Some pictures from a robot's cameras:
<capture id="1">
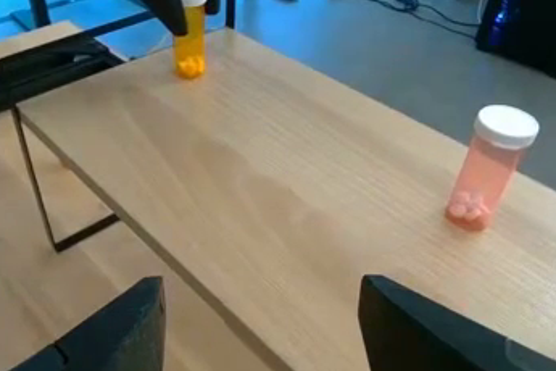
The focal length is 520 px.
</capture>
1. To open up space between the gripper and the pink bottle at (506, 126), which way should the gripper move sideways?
Left.
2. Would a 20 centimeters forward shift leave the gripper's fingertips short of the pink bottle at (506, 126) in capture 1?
No.
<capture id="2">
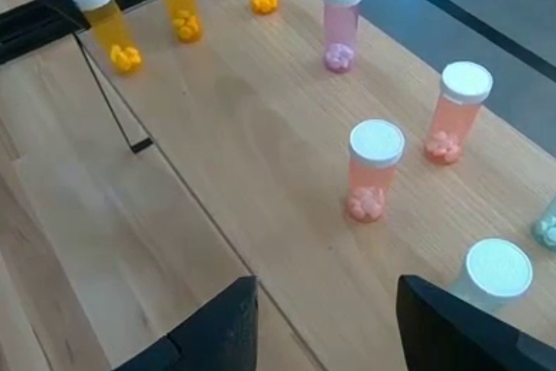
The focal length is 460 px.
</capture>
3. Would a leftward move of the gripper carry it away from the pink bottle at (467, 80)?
Yes.
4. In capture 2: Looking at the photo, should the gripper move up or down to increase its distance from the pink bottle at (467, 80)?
Down.
